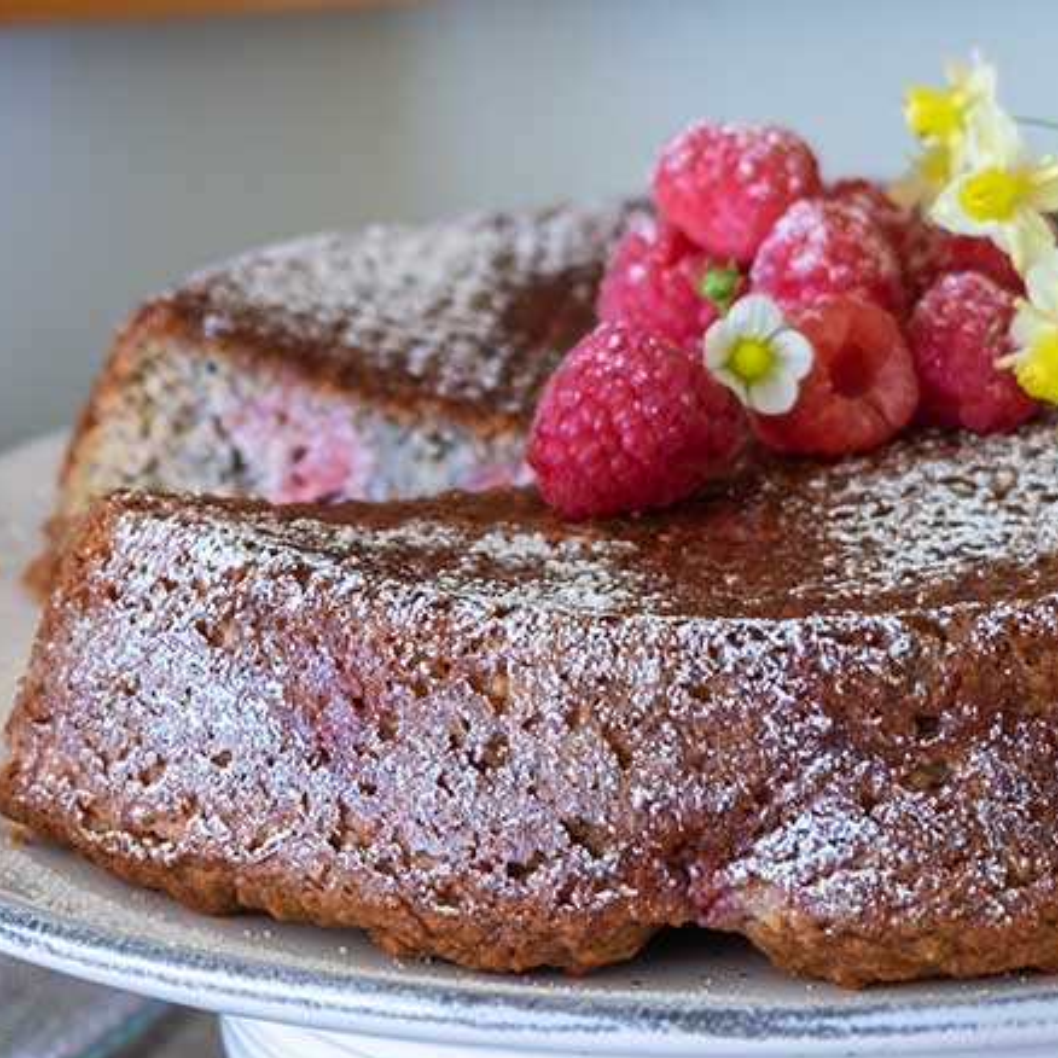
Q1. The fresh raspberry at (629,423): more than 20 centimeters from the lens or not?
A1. yep

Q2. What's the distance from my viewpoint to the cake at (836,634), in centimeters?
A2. About 51.3 centimeters.

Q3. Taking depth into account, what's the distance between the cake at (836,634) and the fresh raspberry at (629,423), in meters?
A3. My estimate is 0.058 meters.

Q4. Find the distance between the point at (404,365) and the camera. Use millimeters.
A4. It's roughly 659 millimeters from the lens.

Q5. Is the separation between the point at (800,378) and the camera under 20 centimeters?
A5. nope

